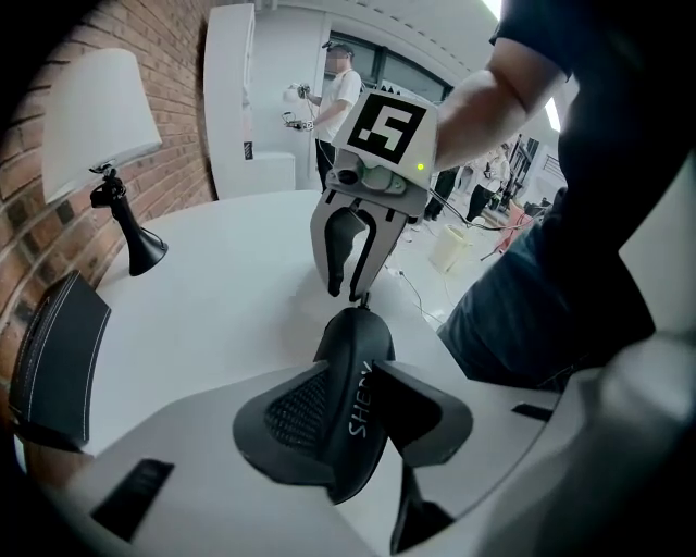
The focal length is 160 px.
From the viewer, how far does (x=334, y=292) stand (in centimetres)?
17.7

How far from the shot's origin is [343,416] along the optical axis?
7.9cm

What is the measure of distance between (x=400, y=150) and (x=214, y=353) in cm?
25.8

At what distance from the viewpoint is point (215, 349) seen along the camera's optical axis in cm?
14.3

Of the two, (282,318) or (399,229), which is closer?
(399,229)

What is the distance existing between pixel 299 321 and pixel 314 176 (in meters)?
2.652

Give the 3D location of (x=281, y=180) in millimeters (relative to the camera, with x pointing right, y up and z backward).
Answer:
(-529, 812, -1135)

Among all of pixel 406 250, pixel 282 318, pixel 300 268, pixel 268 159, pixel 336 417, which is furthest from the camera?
pixel 406 250

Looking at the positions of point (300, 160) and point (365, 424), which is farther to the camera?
point (300, 160)

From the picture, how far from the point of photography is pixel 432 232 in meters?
2.210

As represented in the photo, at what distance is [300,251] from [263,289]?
0.316 ft

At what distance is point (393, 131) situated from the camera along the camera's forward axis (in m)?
0.098

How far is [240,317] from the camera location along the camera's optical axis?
176 millimetres

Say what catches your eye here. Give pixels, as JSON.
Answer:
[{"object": "black glasses case", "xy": [351, 374]}]

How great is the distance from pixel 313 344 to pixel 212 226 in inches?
13.92

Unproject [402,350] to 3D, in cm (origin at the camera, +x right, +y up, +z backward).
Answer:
(6.4, -8.1, -17.7)

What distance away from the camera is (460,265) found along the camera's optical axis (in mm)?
1754

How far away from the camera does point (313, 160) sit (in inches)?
79.95
